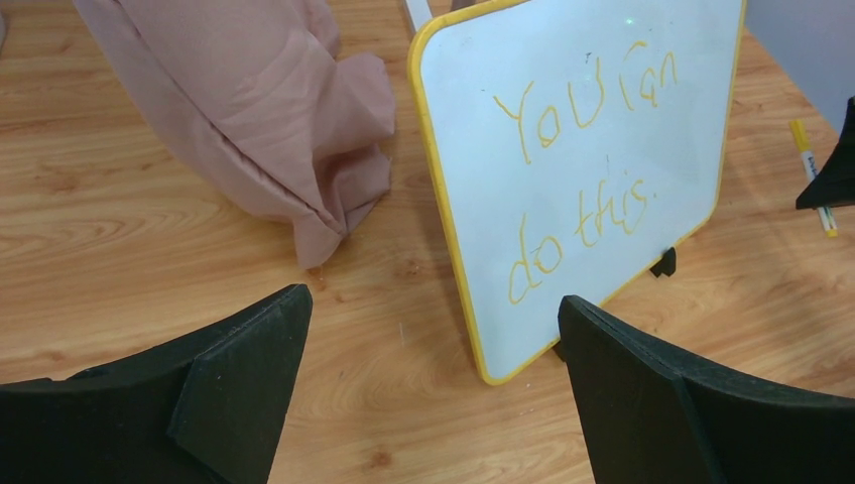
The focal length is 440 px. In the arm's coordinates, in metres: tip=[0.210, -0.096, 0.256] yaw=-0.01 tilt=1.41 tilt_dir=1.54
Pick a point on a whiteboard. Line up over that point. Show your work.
Whiteboard: at (571, 91)
Spot straight below the gripper: (390, 417)
Error right in the image ≈ 0.096 m
Error up in the image ≈ 0.181 m
Image right, in the arm's axes = (cos(yaw), sin(yaw)) = (cos(-0.01), sin(-0.01)) = (1.000, -0.010)
Image up, in the arm's axes = (-sin(yaw), cos(yaw)) = (0.010, 1.000)
Move = error right · image right + error up · image up = 0.096 · (1.000, -0.010) + 0.181 · (0.010, 1.000) = (0.098, 0.180) m
Target = tip + move = (0.210, -0.096) + (0.098, 0.180) = (0.308, 0.084) m
Distance to move = √(0.098² + 0.180²) = 0.205 m
Lined up before moving (within 0.02 m)? 0.205 ≥ 0.02, so no
